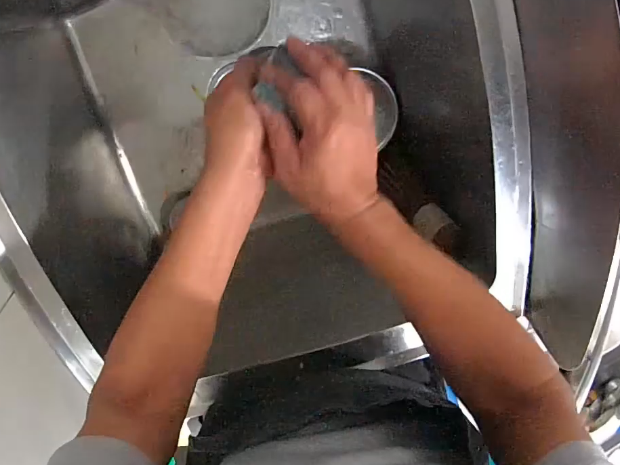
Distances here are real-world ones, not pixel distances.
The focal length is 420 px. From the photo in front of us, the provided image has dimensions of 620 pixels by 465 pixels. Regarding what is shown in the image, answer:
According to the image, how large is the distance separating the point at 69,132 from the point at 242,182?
34.0 cm

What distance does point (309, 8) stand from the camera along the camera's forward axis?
622mm

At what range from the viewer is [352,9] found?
24.77 inches

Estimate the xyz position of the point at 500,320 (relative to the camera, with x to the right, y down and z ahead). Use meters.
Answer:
(0.165, 0.075, 0.325)

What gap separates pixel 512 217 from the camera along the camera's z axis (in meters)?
0.454

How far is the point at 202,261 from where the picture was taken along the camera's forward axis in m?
0.349

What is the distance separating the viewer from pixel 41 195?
429 mm

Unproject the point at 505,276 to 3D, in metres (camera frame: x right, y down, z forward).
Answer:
(0.259, 0.059, 0.504)

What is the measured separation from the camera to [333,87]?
35.0 cm

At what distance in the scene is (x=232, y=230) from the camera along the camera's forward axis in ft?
1.208

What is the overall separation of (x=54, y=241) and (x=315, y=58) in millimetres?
368

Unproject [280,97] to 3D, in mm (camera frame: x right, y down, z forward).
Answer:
(-24, -118, 351)

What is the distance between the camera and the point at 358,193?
0.368m

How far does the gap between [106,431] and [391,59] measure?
2.113 ft

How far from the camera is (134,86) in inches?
24.77

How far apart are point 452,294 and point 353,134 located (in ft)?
0.531
